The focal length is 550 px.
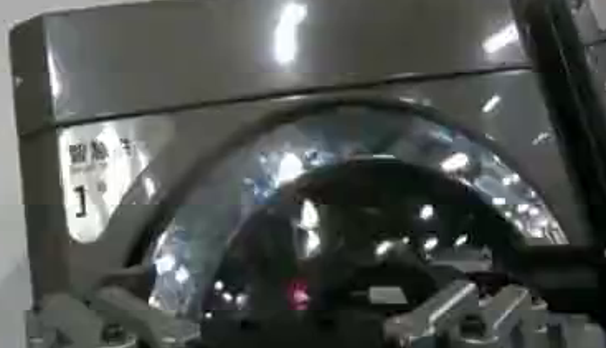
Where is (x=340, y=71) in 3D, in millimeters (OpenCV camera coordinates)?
(43, -121, 641)

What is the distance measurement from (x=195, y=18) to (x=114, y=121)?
150mm

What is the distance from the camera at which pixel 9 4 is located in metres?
1.293

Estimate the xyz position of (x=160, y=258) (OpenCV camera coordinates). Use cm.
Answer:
(-14.8, 8.7, 55.8)

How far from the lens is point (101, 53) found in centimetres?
57.1

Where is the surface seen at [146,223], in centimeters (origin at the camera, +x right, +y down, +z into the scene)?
(-16.2, 5.1, 55.2)

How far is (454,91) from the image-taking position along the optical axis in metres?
0.684

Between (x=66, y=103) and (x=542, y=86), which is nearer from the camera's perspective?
(x=66, y=103)

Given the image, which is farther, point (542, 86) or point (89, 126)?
point (542, 86)

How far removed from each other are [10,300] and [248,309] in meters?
0.806

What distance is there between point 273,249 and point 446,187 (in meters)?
0.223

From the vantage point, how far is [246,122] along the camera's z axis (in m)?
0.597

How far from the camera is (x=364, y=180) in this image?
65.0 centimetres

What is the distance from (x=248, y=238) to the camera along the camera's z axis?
59.8cm

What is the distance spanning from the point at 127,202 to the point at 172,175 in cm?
5.3

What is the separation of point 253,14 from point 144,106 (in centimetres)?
17.0

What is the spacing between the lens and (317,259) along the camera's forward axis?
24.86 inches

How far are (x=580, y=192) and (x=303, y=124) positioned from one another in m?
0.369

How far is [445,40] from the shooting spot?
69.7 centimetres

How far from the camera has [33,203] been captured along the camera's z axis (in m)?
0.544
